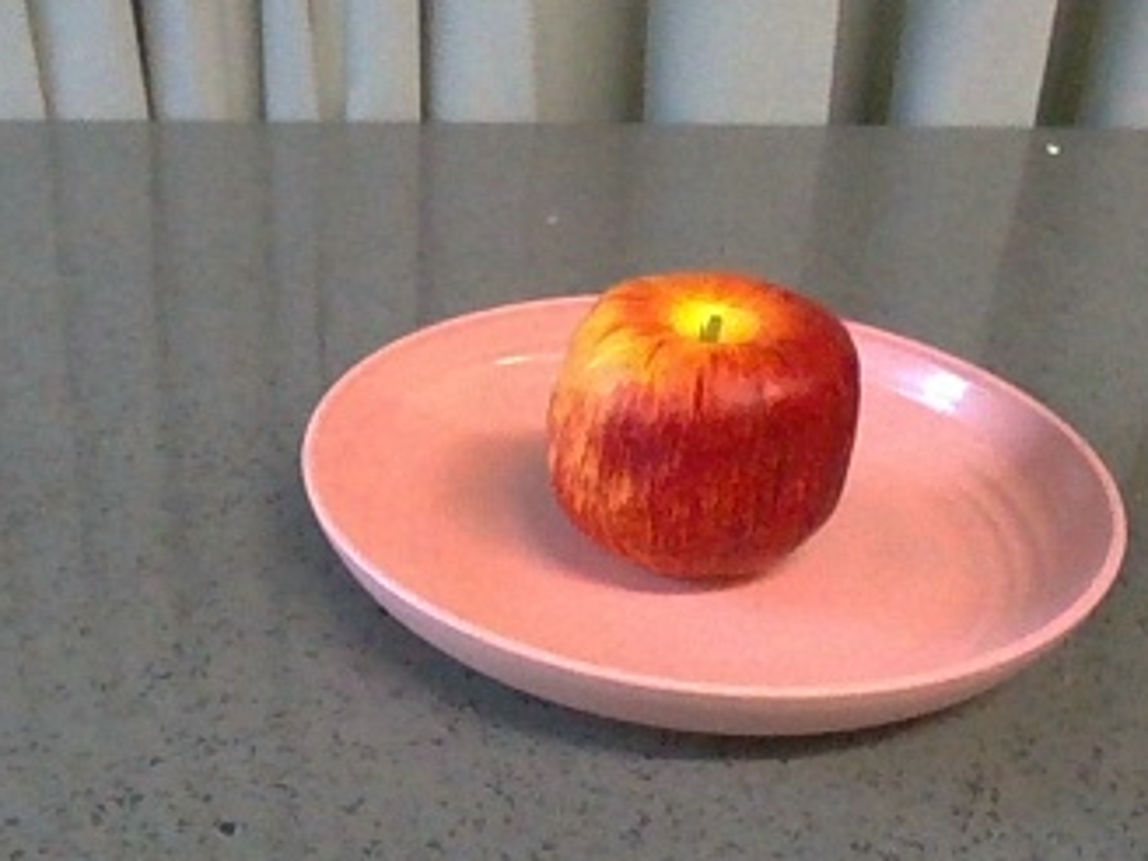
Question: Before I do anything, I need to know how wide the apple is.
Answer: 0.068 m

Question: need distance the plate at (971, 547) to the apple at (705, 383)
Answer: ~0.097 m

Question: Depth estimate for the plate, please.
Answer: 0.343 m.

